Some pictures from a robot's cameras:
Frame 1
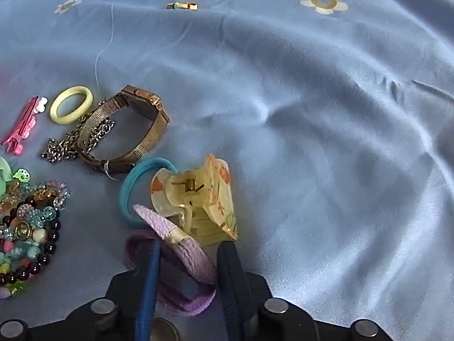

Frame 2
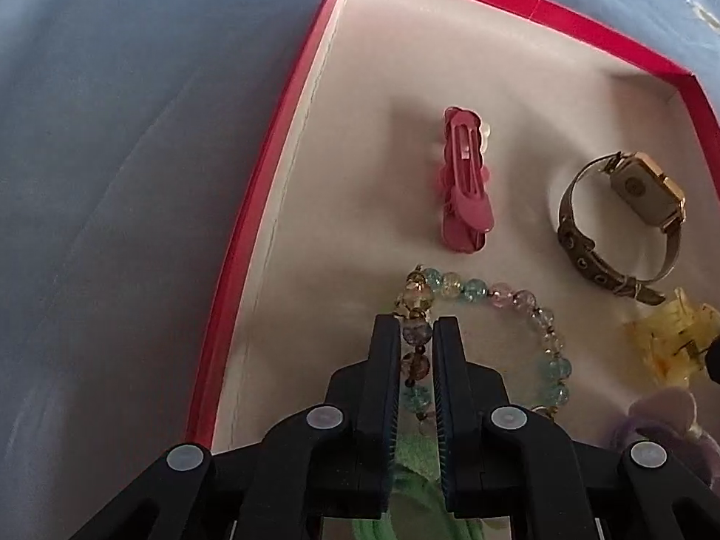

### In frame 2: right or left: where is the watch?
right

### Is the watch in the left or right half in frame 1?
left

